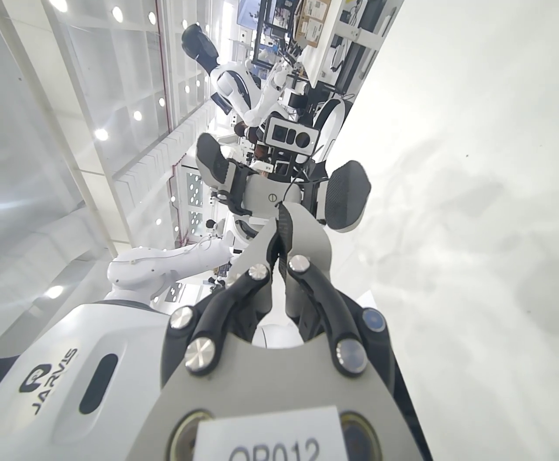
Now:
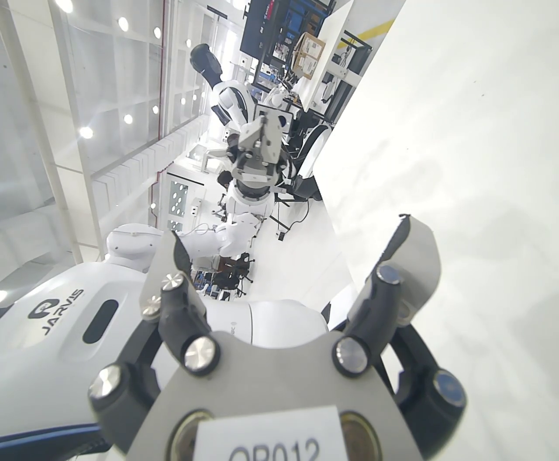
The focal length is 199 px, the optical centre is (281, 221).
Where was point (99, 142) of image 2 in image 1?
[114, 142]
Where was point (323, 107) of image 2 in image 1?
[333, 76]
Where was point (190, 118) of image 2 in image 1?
[196, 106]
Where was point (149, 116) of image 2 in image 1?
[157, 109]
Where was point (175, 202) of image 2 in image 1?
[193, 193]
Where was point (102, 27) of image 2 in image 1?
[98, 21]
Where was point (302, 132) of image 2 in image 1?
[312, 109]
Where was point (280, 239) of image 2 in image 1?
hidden
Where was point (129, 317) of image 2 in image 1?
[130, 371]
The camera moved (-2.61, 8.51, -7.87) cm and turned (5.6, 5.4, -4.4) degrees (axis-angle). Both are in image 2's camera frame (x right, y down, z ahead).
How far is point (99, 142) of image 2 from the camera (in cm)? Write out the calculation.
Match in image 1: (114, 142)
Lens distortion: too large to triangulate
Depth by eye ~ 371.3 cm
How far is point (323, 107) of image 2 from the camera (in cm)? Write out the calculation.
Match in image 1: (333, 76)
Lens distortion: small
Corrected for the turn = (333, 76) rotated by (-5.6, -5.4, 4.4) degrees = (320, 110)
Shift in x = 320 - 323 = -3 px, too small to triangulate
Depth by eye ~ 280.9 cm
